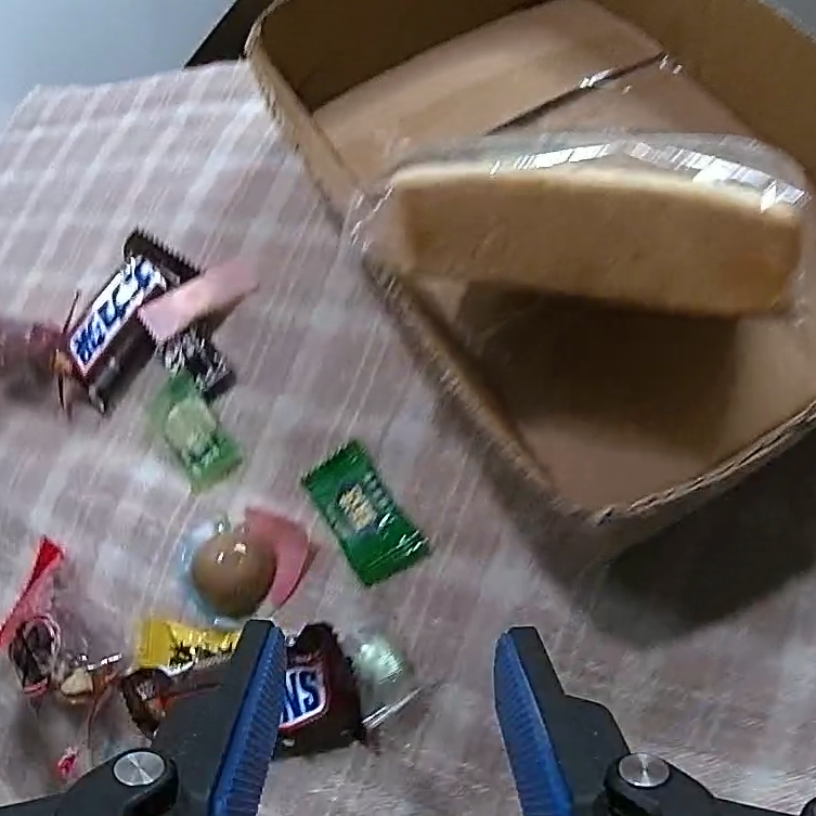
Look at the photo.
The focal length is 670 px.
Imagine wiping the image blank with a sideways stroke beginning at the right border. Does the cardboard box at 623,417 vanish ahead of the centre point? yes
Does a leftward nudge carry the round brown sweet away from the centre or toward the centre of the image? away from the centre
